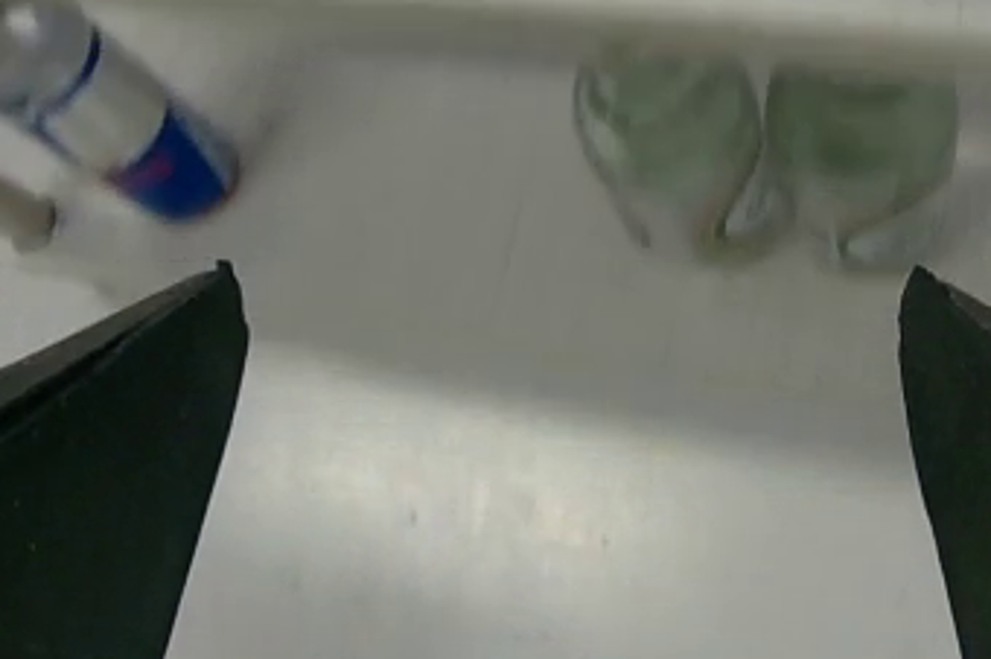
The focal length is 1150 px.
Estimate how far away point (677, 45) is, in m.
0.215
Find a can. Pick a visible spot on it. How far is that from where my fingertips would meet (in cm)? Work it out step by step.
Where the fingertips would meet: pixel (565, 303), depth ≈ 14.9 cm
Can: pixel (42, 65), depth ≈ 43.8 cm
Forward = object depth − fingertip depth = 43.8 − 14.9 = 28.9 cm
Right of the fingertips ≈ -21.1 cm
Down from the fingertips ≈ -5.5 cm
Total distance = √(forward² + right² + down²) = √(28.9² + (-21.1)² + (-5.5)²) = 36.2 cm
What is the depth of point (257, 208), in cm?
54.5
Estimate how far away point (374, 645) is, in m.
0.510
